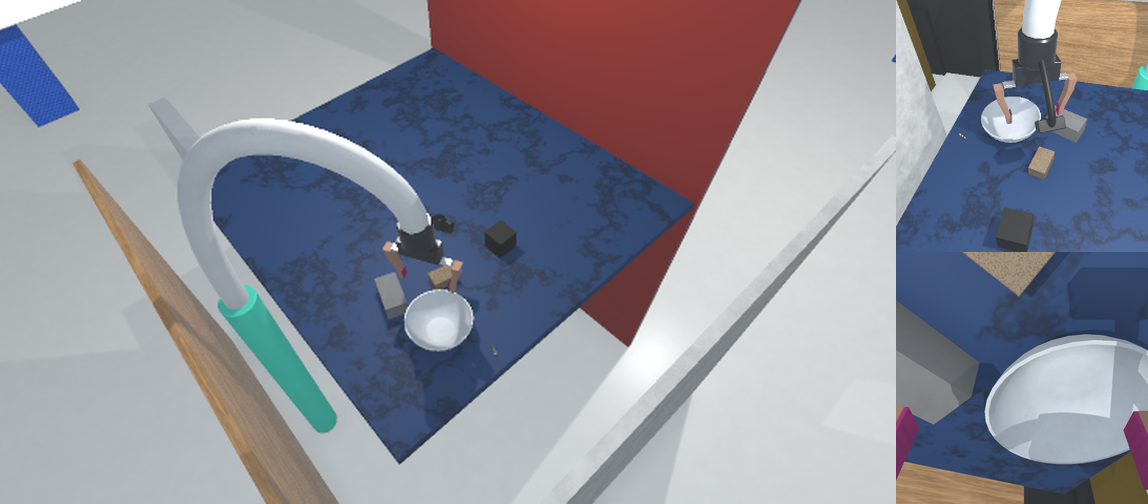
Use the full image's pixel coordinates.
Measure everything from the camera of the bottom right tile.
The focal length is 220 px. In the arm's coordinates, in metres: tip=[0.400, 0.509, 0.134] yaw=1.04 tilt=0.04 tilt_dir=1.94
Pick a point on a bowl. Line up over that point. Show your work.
Bowl: pixel (1076, 398)
Going straight down, the gripper lands at: (1023, 363)
Error right in the picture ≈ 0.055 m
Error up in the picture ≈ -0.079 m
Picture right, in the arm's axes = (cos(yaw), sin(yaw)) = (cos(1.04), sin(1.04)) = (0.506, 0.862)
Picture up, in the arm's axes = (-sin(yaw), cos(yaw)) = (-0.862, 0.506)
Move = error right × picture right + error up × picture up = 0.055 × (0.506, 0.862) + (-0.079) × (-0.862, 0.506) = (0.096, 0.007) m
Target = tip + move = (0.400, 0.509) + (0.096, 0.007) = (0.496, 0.516) m
Length of the move = √(0.096² + 0.007²) = 0.096 m
Lined up to begin with (within 0.02 m)? 0.096 ≥ 0.02, so no
